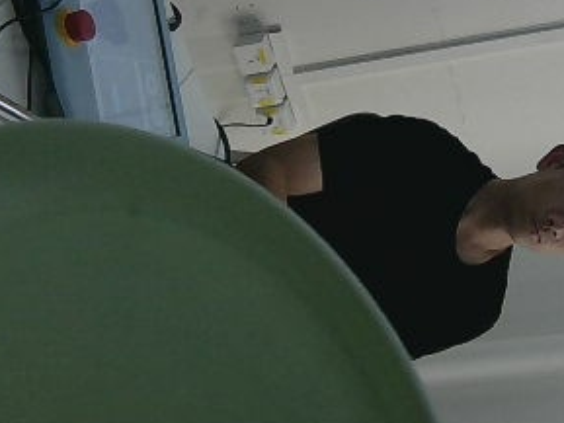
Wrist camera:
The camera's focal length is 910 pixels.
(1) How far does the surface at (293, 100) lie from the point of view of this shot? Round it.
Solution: 247 centimetres
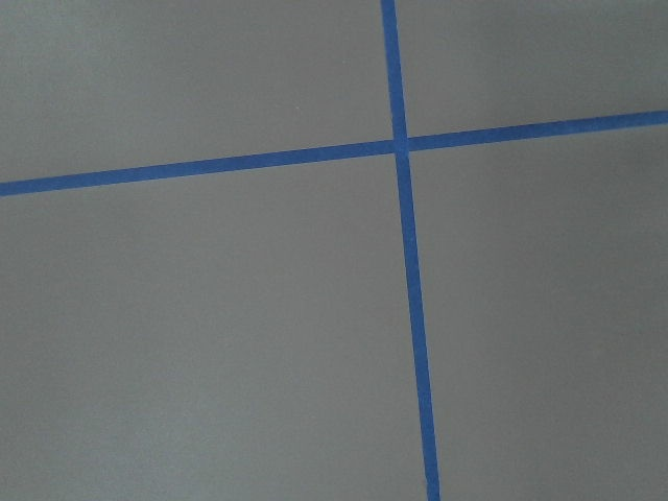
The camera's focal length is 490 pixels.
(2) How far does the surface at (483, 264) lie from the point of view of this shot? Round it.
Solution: 35 centimetres
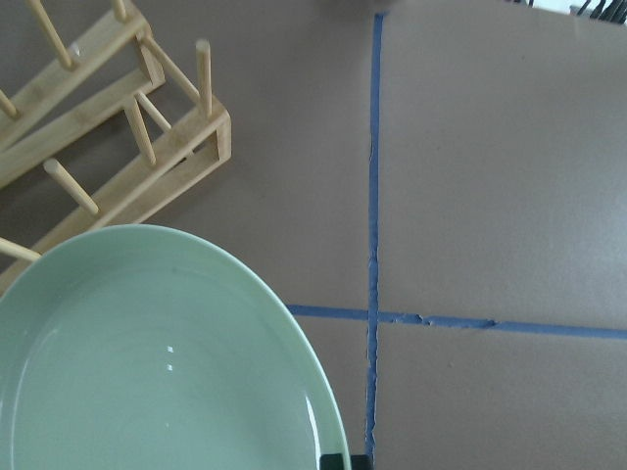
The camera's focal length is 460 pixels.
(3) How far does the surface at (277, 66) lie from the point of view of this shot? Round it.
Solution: 50 centimetres
